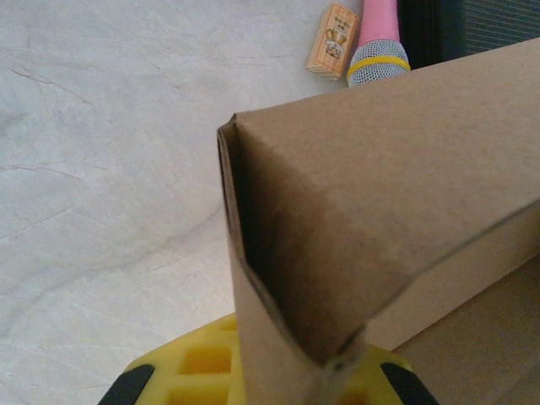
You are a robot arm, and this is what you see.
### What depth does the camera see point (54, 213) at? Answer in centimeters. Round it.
~23 centimeters.

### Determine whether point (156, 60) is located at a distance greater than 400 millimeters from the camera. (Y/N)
N.

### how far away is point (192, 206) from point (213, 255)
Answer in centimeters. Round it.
~4 centimeters.

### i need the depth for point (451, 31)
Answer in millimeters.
~268 millimeters.

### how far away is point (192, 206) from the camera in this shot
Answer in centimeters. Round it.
~26 centimeters.

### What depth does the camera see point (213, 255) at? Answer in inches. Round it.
~10 inches.

